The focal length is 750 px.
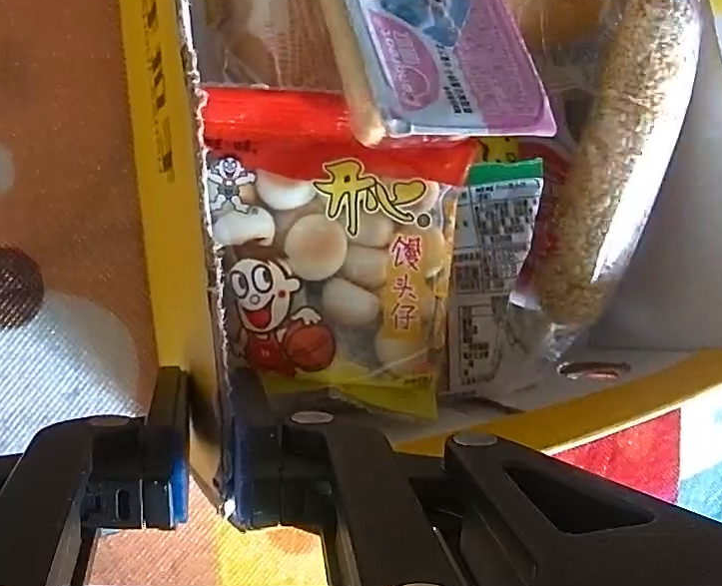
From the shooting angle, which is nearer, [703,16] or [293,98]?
[293,98]

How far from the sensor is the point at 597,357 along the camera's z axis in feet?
0.693

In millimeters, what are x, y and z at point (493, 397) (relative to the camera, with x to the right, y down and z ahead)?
(34, 26, 185)

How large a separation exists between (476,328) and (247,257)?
63mm

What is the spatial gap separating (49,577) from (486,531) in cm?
4.7

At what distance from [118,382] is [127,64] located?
0.282 ft

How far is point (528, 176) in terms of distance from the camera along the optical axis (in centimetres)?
17.7

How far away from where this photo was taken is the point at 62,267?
0.604 feet

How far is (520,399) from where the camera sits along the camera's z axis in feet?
0.596

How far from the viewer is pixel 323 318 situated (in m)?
0.161

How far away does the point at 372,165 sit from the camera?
0.522ft

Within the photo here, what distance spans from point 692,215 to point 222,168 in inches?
5.35

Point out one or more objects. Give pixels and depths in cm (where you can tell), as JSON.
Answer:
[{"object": "yellow cardboard box", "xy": [145, 27]}, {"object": "sesame bar", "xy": [624, 167], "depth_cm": 17.9}]

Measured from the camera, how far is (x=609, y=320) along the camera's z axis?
0.231 m

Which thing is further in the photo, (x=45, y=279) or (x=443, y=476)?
(x=45, y=279)

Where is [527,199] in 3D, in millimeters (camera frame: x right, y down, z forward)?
(41, -22, 180)

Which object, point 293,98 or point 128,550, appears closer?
point 293,98

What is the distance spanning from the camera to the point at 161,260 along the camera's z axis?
164 mm
